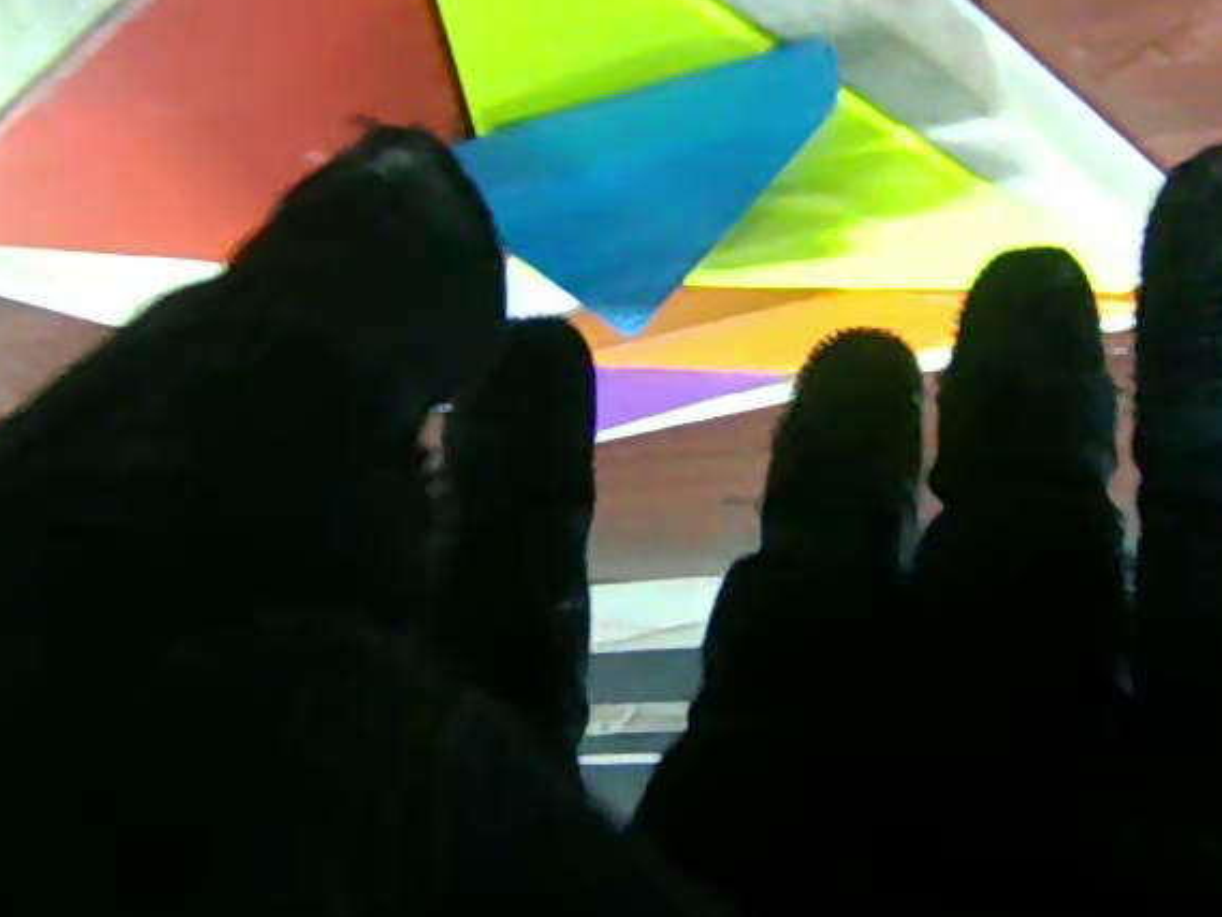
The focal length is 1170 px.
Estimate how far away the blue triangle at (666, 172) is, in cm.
13.2
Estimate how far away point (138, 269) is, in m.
0.18
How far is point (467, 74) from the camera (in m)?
0.13
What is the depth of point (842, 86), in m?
0.14
